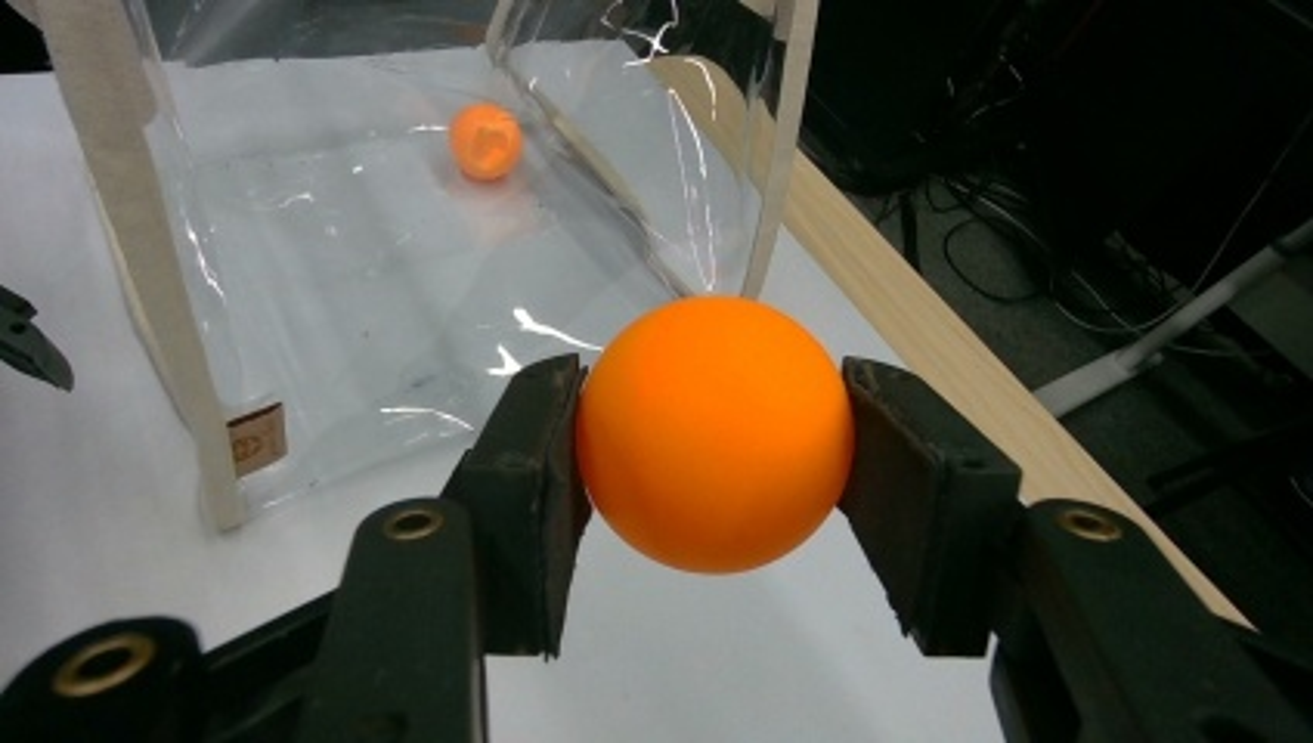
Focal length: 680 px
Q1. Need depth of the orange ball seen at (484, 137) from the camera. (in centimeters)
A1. About 36.8cm from the camera.

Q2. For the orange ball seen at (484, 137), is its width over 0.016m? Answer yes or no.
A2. Yes

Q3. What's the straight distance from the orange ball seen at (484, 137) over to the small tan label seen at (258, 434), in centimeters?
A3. About 21.4cm.

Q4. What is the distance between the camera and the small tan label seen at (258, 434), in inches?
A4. It's roughly 8.6in from the lens.

